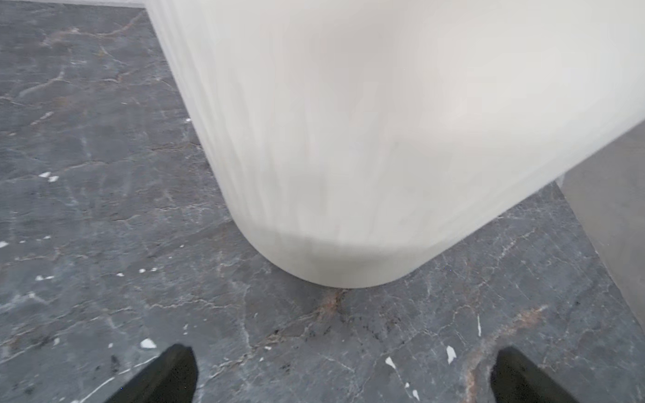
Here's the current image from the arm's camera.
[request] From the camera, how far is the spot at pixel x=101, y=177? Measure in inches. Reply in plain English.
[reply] The z-distance from the camera to the spot at pixel x=101, y=177 is 10 in.
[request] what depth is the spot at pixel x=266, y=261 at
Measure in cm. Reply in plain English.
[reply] The spot at pixel x=266, y=261 sits 24 cm from the camera.
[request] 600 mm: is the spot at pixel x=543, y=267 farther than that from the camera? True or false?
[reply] false
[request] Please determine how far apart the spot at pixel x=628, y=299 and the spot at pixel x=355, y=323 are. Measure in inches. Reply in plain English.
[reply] The spot at pixel x=628, y=299 and the spot at pixel x=355, y=323 sit about 10 in from each other.
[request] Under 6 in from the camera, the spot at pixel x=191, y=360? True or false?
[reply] true
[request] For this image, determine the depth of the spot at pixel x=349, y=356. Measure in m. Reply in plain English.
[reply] The spot at pixel x=349, y=356 is at a depth of 0.22 m.
